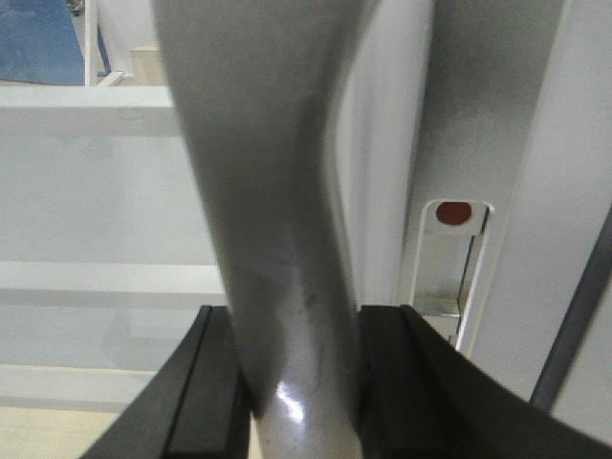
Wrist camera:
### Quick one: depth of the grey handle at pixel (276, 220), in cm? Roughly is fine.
Estimated at 6 cm.

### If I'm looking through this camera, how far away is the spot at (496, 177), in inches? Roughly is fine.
It's roughly 6 in from the lens.

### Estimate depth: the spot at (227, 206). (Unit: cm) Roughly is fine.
Roughly 6 cm from the viewpoint.

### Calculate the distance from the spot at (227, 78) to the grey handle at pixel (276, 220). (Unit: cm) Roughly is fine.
Somewhere around 2 cm.

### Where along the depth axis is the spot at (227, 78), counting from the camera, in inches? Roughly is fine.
It's about 2 in away.

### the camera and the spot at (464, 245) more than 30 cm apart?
no

